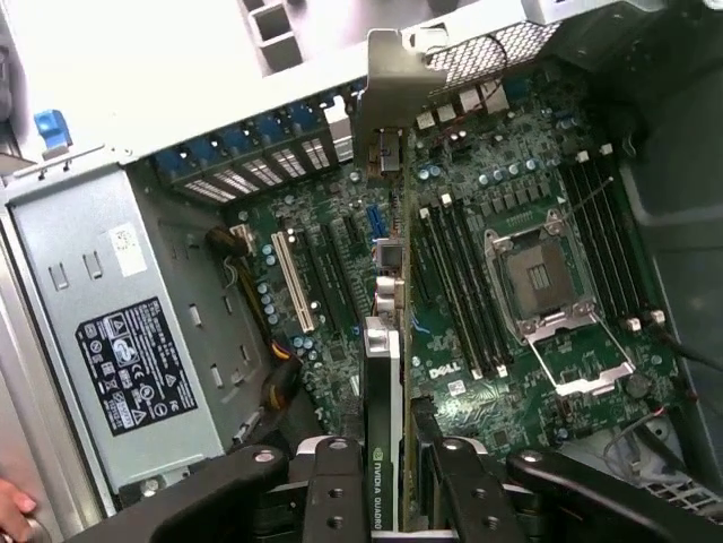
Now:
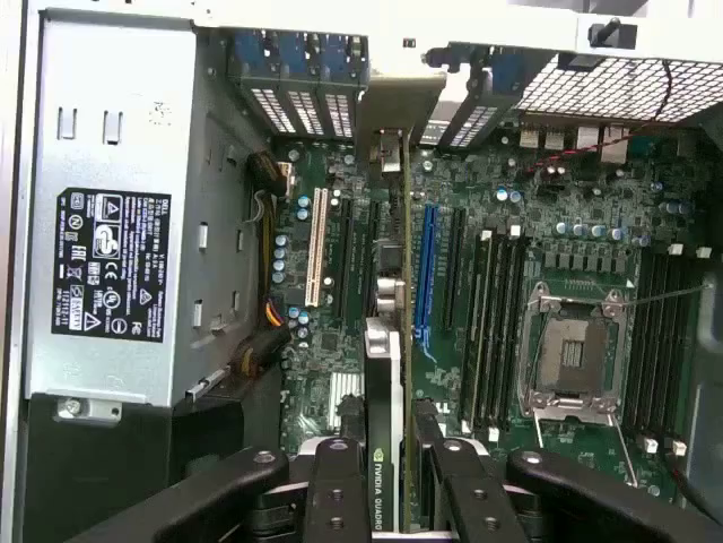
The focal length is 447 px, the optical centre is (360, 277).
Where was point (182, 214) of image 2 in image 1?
[171, 306]
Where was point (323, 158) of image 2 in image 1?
[268, 208]
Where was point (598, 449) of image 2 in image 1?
[596, 345]
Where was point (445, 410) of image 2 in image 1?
[456, 368]
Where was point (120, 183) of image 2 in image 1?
[116, 304]
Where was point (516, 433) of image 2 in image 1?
[522, 362]
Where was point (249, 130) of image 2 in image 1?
[197, 214]
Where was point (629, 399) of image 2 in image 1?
[603, 294]
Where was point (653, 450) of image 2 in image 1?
[638, 327]
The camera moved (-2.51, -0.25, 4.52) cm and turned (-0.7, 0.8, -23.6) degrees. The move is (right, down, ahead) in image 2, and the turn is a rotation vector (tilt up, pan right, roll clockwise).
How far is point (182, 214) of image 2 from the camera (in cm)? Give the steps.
Match in image 1: (171, 306)
Lens distortion: small
With the camera's turn undone = (171, 306) rotated by (0.7, -0.8, 23.6) degrees = (169, 221)
Shift in x = 169 - 182 = -13 px
Pixels from centre = 169 - 360 = -191 px
Depth = (focal length * move right - pixels from centre * move ahead) / shift = (447 * (-2.51) - (-191) * 4.52) / (-13) = (-1121.97 - (-863.32)) / (-13) = -258.65 / (-13) = 19.9 cm
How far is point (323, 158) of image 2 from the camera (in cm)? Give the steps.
Match in image 1: (268, 208)
Lens distortion: small
With the camera's turn undone = (268, 208) rotated by (0.7, -0.8, 23.6) degrees = (298, 170)
Shift in x = 298 - 323 = -25 px
Pixels from centre = 298 - 360 = -62 px
Depth = (focal length * move right - pixels from centre * move ahead) / shift = (447 * (-2.51) - (-62) * 4.52) / (-25) = (-1121.97 - (-280.24)) / (-25) = -841.73 / (-25) = 33.7 cm
